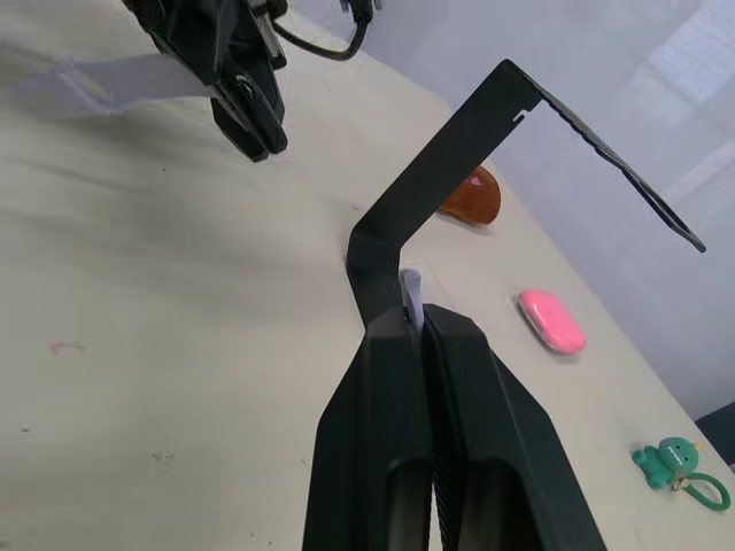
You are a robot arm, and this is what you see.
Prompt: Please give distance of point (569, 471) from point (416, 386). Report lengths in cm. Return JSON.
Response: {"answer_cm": 2.4}

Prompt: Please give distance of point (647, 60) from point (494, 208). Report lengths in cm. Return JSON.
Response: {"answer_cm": 59.3}

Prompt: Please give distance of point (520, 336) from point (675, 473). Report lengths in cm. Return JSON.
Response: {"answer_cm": 18.5}

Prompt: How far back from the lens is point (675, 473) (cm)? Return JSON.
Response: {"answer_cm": 41.5}

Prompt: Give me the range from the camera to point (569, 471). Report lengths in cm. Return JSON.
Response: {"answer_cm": 6.1}

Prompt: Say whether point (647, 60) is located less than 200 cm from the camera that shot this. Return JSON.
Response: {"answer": true}

